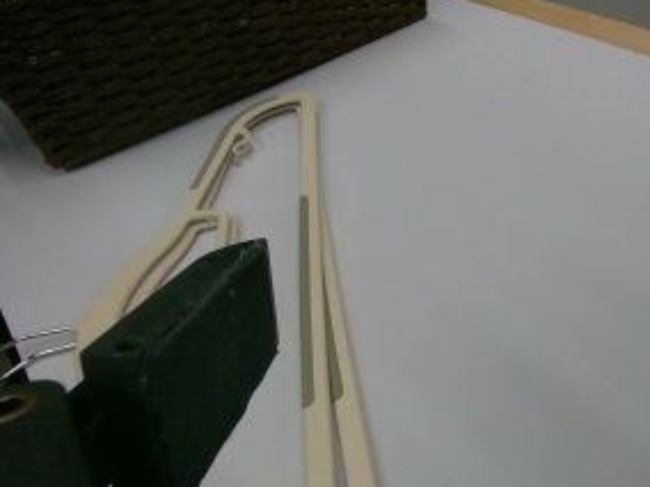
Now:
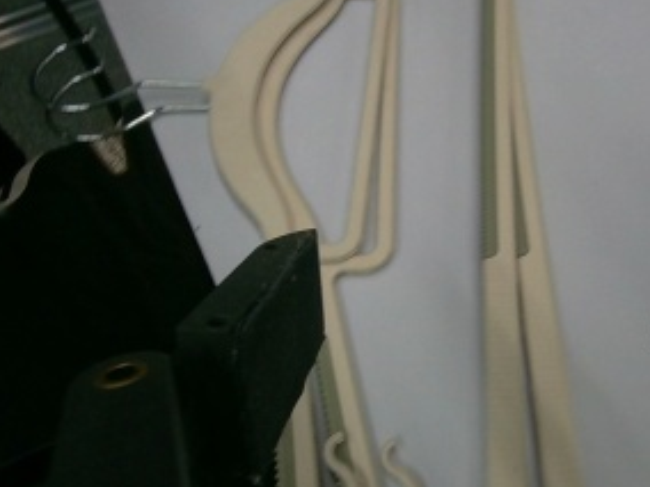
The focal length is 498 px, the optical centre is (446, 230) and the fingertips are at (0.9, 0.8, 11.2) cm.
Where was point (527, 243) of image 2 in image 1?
[341, 388]
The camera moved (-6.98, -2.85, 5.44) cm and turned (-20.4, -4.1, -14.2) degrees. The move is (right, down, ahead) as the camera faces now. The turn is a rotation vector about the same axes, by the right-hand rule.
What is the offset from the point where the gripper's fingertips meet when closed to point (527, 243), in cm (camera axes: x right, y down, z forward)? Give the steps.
Same point in image 1: (341, 388)
Lens distortion: small
With the camera's turn undone = (341, 388) rotated by (20.4, 4.1, 14.2) degrees = (369, 182)
Parallax in x = 369 - 527 = -158 px
Pixels from centre = 369 - 446 = -77 px
Depth = (focal length · move right - pixels from centre · move ahead) / parallax = (498 · (-6.98) - (-77) · 5.44) / (-158) = (-3476.04 - (-418.88)) / (-158) = -3057.16 / (-158) = 19.3 cm
Right of the camera = (x - centre x) · depth / focal length = (527 - 446) · 19.3 / 498 = 3.1 cm
Down from the camera = (y - centre y) · depth / focal length = (243 - 230) · 19.3 / 498 = 0.5 cm
Offset = (right, down, depth) - fingertips = (3.1, 0.5, 19.3) - (0.9, 0.8, 11.2) = (2.2, -0.3, 8.1) cm
If I closed now, would that point be between the fingertips? no
